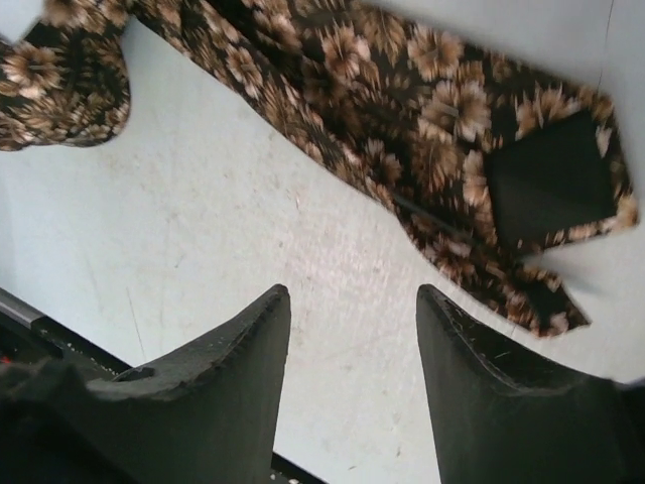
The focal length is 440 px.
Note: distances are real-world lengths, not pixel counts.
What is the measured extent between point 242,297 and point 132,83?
0.152 metres

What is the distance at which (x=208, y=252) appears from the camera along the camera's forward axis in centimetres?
29.0

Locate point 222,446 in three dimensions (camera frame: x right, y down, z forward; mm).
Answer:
(-17, 36, 77)

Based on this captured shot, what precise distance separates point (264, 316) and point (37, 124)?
0.207 m

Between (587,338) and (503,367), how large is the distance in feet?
0.488

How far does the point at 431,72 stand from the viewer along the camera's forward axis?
7.44 inches

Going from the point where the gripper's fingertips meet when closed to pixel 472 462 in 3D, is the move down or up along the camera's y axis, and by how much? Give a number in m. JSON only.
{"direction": "down", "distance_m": 0.023}

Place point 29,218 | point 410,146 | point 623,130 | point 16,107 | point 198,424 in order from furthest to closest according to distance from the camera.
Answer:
point 29,218 → point 16,107 → point 410,146 → point 623,130 → point 198,424

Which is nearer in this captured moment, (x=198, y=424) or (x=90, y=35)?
(x=198, y=424)

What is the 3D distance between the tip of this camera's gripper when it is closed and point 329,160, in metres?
0.088

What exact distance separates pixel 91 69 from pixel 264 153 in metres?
0.107

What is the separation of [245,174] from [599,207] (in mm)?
183

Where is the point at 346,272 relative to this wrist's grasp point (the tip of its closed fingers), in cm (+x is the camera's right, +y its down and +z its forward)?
(0.4, -0.1, 9.5)

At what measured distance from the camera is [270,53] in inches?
8.71

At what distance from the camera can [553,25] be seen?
166 mm

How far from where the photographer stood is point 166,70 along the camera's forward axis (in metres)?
0.264

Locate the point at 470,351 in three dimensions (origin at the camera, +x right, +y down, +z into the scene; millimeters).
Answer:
(30, 22, 85)

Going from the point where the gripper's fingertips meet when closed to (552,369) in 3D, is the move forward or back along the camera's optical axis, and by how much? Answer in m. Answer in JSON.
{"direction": "back", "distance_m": 0.076}

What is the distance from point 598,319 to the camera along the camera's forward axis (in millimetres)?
187

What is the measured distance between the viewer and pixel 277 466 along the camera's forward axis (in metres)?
0.317

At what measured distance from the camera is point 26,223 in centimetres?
37.9

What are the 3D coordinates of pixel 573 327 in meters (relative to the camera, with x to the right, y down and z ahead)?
(0.105, 0.036, 0.173)

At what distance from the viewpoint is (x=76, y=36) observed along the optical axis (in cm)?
23.2

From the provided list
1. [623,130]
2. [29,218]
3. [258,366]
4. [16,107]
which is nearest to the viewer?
[258,366]

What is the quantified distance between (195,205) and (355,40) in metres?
0.145

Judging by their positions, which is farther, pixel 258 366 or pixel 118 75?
pixel 118 75

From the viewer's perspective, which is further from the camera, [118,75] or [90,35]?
[118,75]
